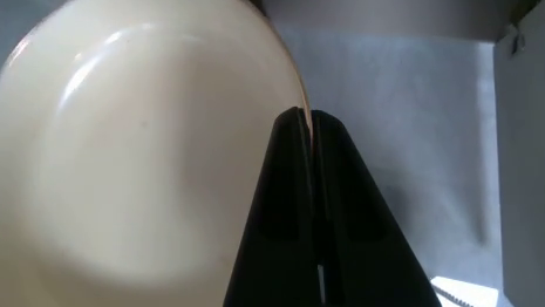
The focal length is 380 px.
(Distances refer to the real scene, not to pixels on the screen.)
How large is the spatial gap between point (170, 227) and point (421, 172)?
2.158ft

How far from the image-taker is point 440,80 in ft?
2.348

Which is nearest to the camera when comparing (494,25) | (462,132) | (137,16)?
(137,16)

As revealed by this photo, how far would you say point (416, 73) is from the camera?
28.63 inches

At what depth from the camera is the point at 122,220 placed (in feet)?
0.546

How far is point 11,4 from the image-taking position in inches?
26.10

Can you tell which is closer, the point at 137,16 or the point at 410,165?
the point at 137,16

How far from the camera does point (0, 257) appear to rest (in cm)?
15.4

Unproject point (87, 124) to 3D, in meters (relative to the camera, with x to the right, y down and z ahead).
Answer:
(-0.084, -0.013, 0.174)

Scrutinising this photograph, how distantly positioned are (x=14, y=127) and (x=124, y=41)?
0.060 metres

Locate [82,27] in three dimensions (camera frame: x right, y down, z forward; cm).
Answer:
(-8.3, -5.5, 16.5)

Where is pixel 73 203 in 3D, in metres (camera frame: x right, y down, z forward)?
(-0.086, 0.021, 0.168)

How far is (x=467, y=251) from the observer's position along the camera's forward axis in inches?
28.00

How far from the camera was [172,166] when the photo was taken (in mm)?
168

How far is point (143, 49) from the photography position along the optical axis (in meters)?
0.169

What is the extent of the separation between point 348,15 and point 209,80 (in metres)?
0.502

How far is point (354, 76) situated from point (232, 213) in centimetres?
65.6

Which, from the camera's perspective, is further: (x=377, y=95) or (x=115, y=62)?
(x=377, y=95)

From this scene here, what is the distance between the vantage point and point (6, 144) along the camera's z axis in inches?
6.47

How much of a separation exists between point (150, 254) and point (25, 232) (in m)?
0.052

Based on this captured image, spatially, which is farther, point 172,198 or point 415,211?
point 415,211

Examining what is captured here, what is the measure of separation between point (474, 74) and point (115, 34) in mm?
699

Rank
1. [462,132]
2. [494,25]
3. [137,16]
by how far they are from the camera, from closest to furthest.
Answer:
[137,16] < [494,25] < [462,132]
